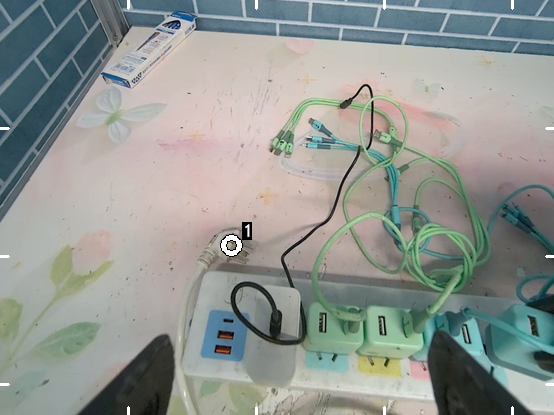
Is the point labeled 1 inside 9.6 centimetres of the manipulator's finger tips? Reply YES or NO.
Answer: NO
